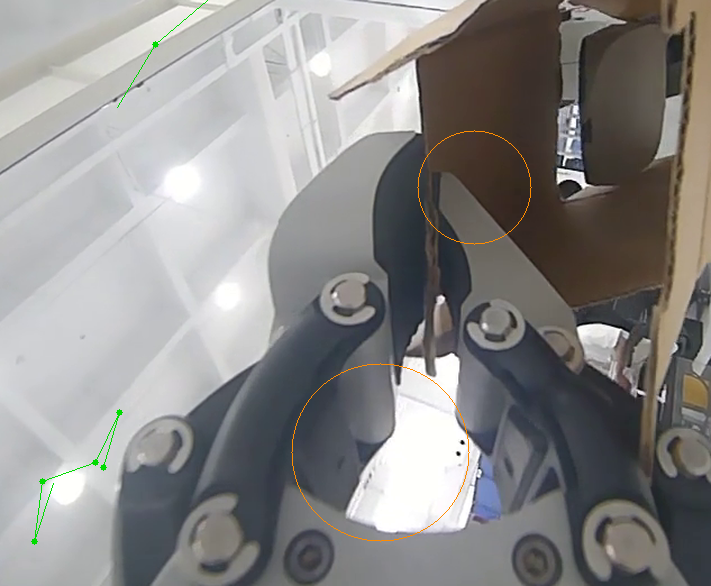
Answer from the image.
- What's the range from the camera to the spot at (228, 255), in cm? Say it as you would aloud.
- Eight hundred seventy-five centimetres
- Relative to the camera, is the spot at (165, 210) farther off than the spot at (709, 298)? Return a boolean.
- True
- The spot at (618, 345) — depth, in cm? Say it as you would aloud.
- Three hundred thirty centimetres
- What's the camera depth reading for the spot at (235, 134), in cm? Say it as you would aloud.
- Seven hundred eighty-one centimetres
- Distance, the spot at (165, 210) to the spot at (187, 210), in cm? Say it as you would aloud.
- Thirty-five centimetres
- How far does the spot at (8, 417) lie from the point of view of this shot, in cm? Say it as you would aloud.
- Six hundred eighty-six centimetres
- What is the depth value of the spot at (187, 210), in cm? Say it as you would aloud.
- Seven hundred seventy-six centimetres
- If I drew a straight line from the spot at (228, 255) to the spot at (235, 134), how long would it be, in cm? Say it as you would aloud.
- One hundred ninety-six centimetres
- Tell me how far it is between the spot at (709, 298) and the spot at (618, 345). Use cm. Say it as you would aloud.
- One hundred forty-eight centimetres
